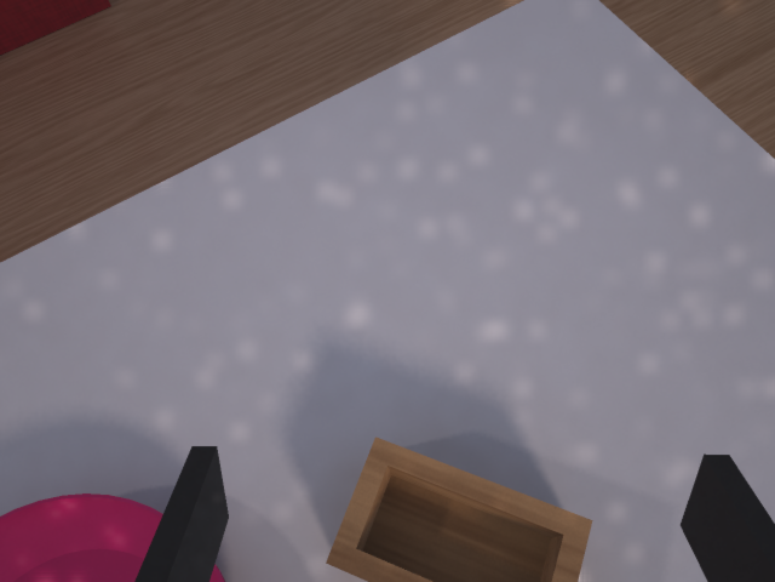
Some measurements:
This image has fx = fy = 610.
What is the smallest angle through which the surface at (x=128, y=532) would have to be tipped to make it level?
33°
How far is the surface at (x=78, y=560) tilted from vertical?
90°
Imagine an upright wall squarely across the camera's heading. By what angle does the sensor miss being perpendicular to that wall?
25°
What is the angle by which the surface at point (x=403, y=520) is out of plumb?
90°
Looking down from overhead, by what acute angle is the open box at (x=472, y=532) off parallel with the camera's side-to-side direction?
21°
